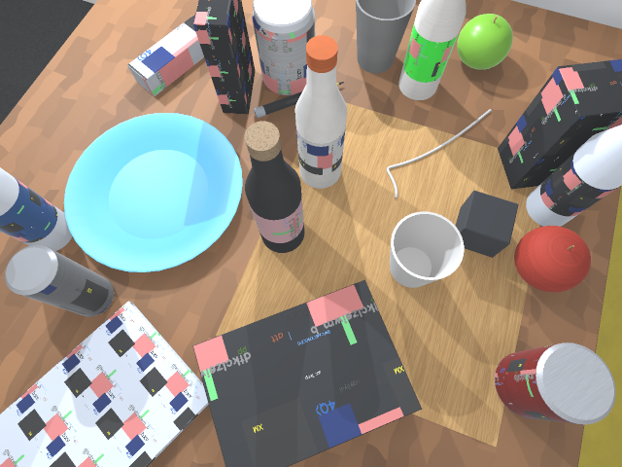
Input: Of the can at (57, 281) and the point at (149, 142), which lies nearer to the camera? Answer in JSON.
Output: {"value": "can at (57, 281)"}
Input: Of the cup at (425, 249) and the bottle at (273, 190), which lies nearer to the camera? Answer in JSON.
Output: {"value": "bottle"}
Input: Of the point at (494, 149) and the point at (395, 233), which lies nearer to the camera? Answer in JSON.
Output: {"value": "point at (395, 233)"}
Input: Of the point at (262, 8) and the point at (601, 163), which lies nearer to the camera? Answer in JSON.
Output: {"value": "point at (601, 163)"}
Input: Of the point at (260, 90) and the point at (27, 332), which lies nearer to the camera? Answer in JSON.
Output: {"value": "point at (27, 332)"}
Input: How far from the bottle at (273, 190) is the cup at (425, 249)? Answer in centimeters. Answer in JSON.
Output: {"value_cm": 24.2}
